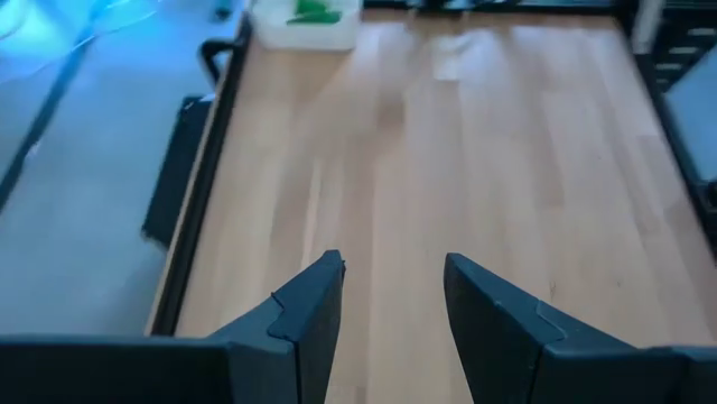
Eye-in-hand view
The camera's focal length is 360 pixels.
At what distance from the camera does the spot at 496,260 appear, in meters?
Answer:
0.495 m
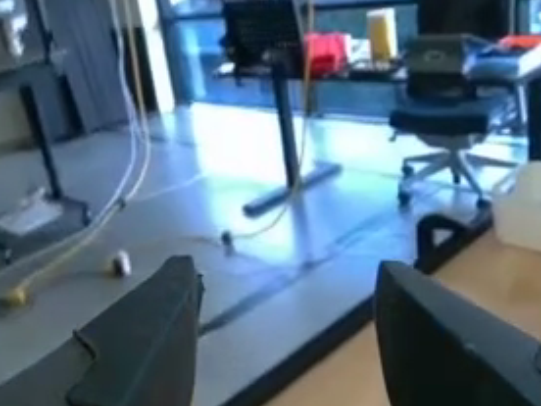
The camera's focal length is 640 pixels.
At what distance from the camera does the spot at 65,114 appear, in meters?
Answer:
5.416 m
